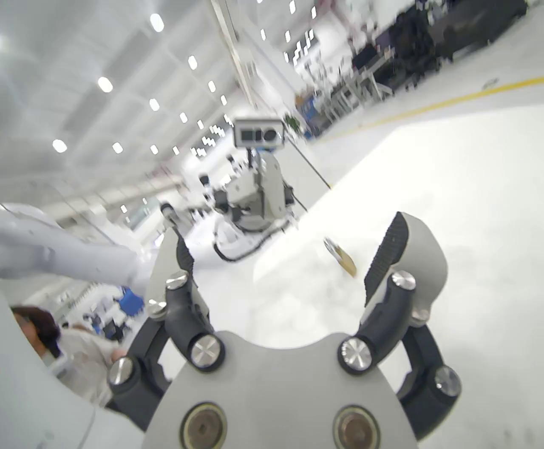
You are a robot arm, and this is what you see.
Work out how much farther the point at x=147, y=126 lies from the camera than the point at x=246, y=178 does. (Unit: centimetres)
455 cm
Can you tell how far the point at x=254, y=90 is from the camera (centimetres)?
597 cm
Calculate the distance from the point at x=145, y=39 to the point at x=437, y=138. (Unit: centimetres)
451 cm
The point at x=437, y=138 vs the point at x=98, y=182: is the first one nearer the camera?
yep
